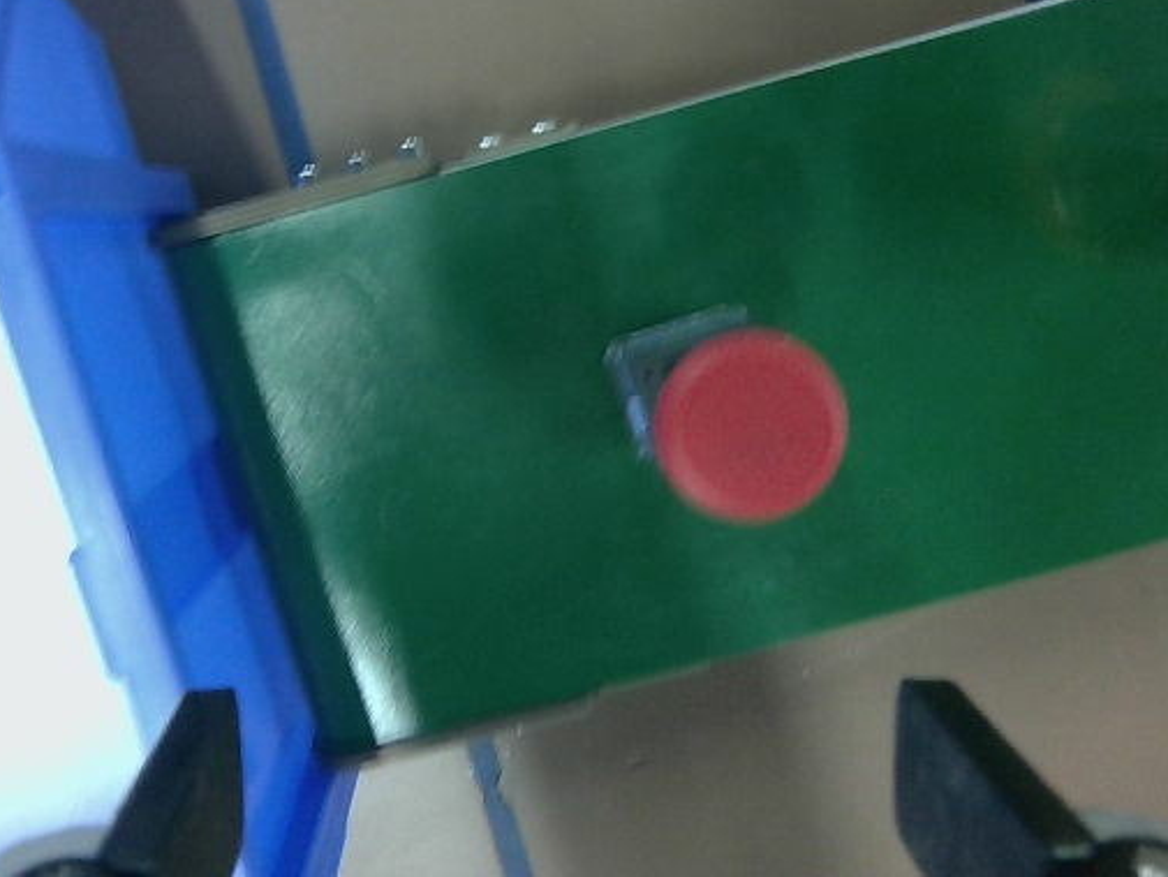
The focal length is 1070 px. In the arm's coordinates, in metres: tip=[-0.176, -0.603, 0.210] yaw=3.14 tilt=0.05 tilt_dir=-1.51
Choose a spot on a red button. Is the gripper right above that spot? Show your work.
Red button: at (750, 413)
Spot straight below the gripper: (527, 510)
Gap right in the image ≈ 0.049 m
Gap up in the image ≈ 0.032 m
Image right, in the arm's axes = (cos(yaw), sin(yaw)) = (cos(3.14), sin(3.14)) = (-1.000, 0.002)
Image up, in the arm's axes = (-sin(yaw), cos(yaw)) = (-0.002, -1.000)
Move = gap right × image right + gap up × image up = 0.049 × (-1.000, 0.002) + 0.032 × (-0.002, -1.000) = (-0.049, -0.032) m
Target = tip + move = (-0.176, -0.603) + (-0.049, -0.032) = (-0.225, -0.635) m
Distance to move = √((-0.049)² + (-0.032)²) = 0.059 m
Lined up (within 0.02 m)? 0.059 ≥ 0.02, so no
